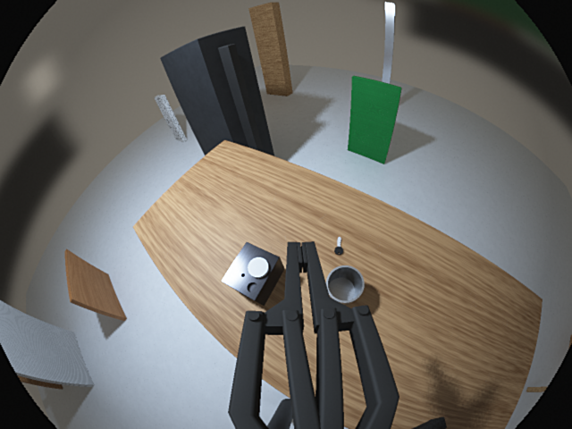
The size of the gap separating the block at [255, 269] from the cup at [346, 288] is 9.9 cm.
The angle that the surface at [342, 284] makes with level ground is 0°.
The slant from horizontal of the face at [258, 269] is 0°.
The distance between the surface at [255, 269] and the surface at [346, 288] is 19.6 cm.
